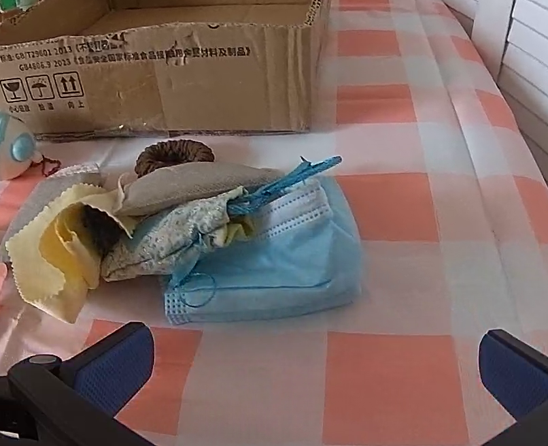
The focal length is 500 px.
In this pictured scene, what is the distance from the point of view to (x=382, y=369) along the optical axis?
20.3 cm

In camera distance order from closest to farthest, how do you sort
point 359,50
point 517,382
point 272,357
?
1. point 517,382
2. point 272,357
3. point 359,50

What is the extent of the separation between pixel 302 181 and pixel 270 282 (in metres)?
0.047

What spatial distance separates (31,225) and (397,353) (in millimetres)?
197

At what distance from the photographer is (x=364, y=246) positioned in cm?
25.5

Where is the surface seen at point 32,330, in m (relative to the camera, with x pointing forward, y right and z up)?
(0.228, -0.120, -0.053)

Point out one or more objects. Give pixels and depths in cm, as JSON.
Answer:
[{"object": "mask", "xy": [268, 271], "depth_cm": 22.0}]

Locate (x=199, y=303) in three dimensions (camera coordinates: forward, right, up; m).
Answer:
(0.215, -0.032, -0.034)

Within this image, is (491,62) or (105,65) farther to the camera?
(491,62)

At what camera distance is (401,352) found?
0.682 feet

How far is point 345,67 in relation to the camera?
405mm

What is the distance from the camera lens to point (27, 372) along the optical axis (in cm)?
8.3

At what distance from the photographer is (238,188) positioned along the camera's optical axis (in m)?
0.228

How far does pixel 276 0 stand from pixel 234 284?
386 mm

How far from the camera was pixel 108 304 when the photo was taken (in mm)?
238

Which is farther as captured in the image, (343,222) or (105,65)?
(105,65)

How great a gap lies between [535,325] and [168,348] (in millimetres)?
167

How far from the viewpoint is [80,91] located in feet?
1.060
